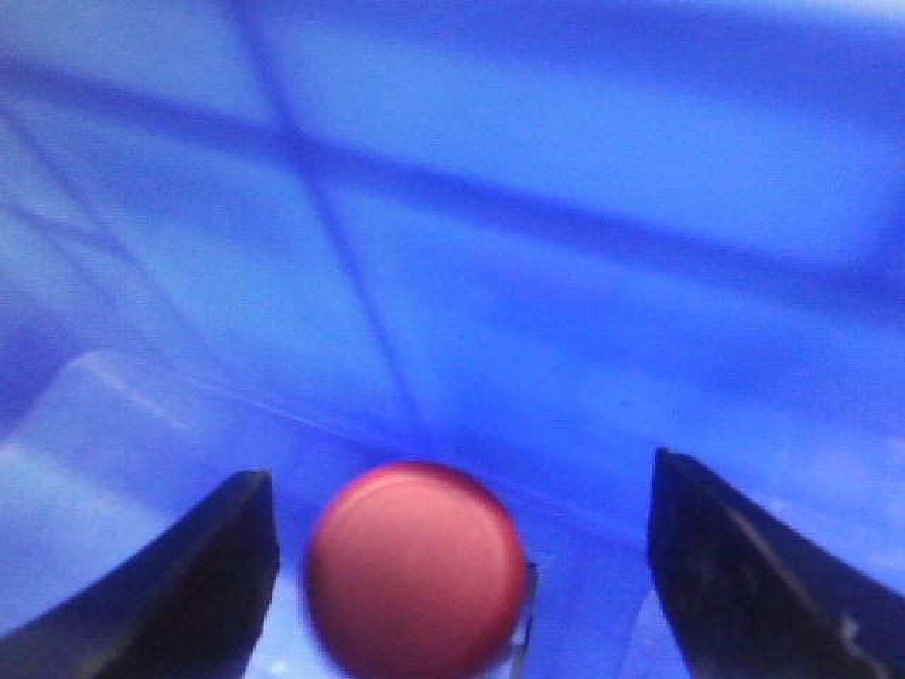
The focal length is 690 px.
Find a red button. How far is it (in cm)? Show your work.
Location: (416, 559)
Opposite edges: (304, 570), (523, 570)
Size in pixels = 523 − 304 = 219 px
Physical size ≈ 3.7 cm
Depth = focal length × physical size / size in pixels = 690 × 3.7 / 219 = 11.7 cm
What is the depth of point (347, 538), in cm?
11.7
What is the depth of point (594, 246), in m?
0.08
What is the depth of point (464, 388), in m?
0.14
